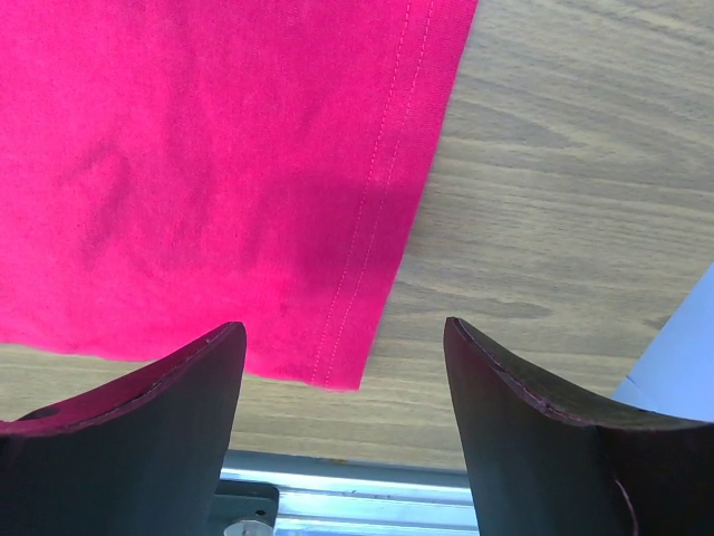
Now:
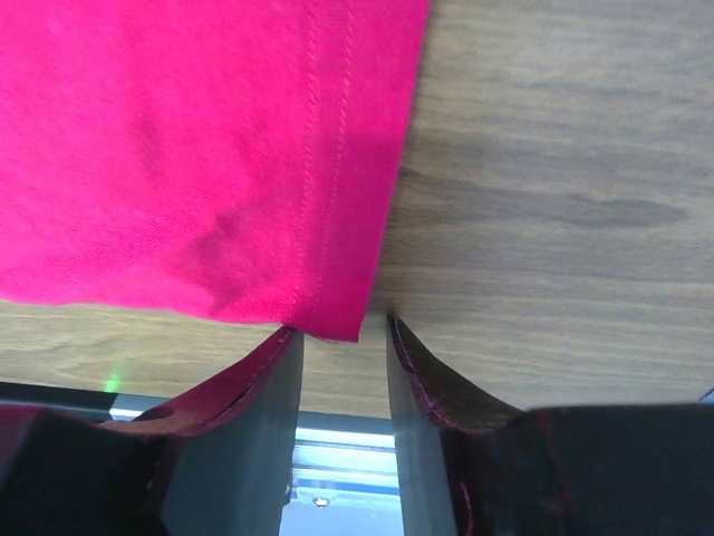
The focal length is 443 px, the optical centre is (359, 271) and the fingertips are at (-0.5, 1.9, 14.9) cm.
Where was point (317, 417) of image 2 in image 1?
[303, 461]
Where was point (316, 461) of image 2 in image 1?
[299, 510]
